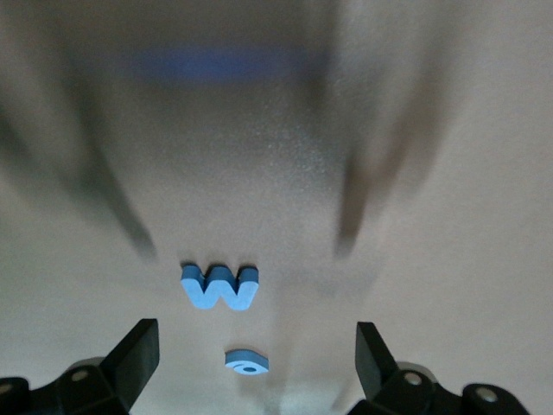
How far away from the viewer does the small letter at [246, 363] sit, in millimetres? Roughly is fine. 250 millimetres.
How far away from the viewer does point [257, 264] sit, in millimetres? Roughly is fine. 168 millimetres.
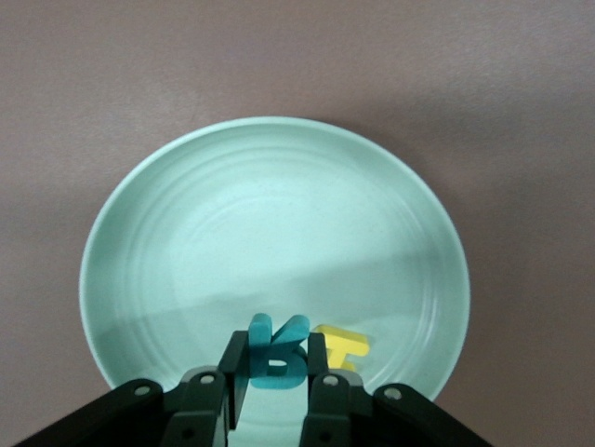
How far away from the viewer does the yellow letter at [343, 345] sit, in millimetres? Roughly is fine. 205 millimetres.
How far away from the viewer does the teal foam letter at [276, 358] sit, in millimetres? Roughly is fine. 152 millimetres.
